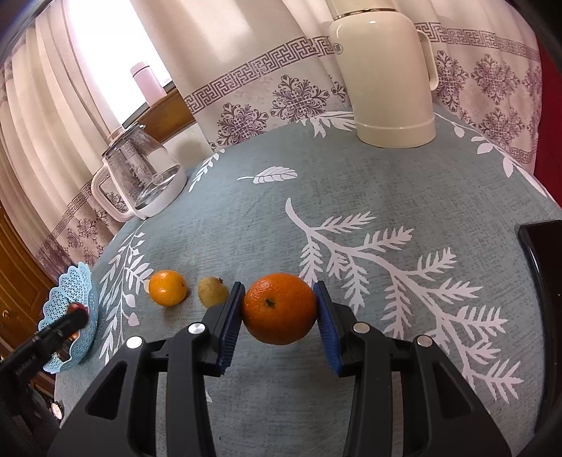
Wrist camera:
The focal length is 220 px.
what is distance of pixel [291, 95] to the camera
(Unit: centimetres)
42.6 centimeters
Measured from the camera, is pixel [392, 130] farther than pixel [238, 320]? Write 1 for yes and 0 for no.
1
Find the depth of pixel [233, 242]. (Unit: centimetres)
22.4 centimeters
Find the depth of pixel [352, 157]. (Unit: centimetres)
24.8 centimeters
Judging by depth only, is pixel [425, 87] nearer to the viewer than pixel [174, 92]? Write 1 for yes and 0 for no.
1
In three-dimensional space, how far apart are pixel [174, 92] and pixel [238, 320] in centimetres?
60.6 centimeters
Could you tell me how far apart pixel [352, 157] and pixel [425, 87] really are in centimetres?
14.5 centimeters
